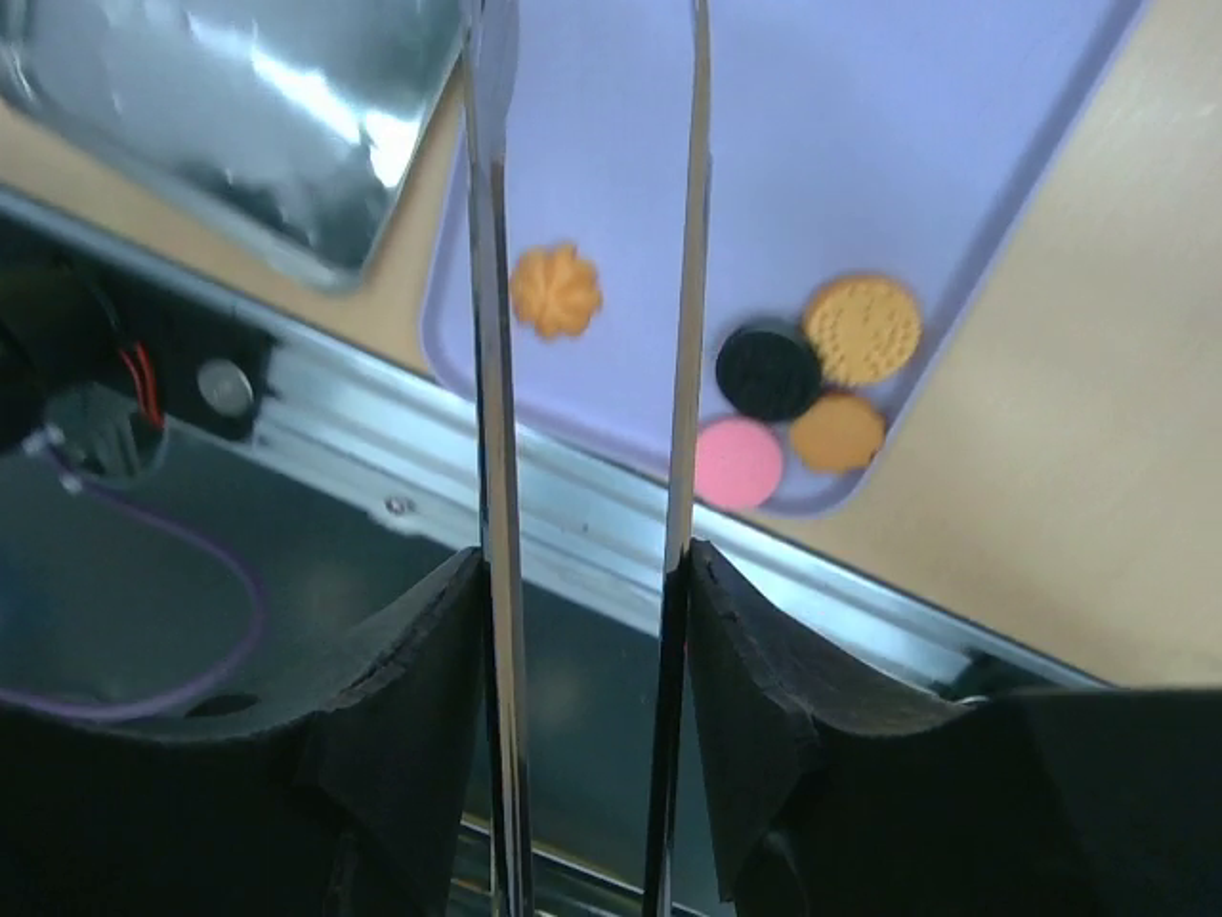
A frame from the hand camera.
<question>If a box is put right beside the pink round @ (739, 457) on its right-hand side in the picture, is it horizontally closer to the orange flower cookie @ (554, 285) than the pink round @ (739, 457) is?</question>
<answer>no</answer>
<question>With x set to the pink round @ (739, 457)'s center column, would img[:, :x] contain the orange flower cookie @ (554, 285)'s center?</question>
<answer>yes</answer>
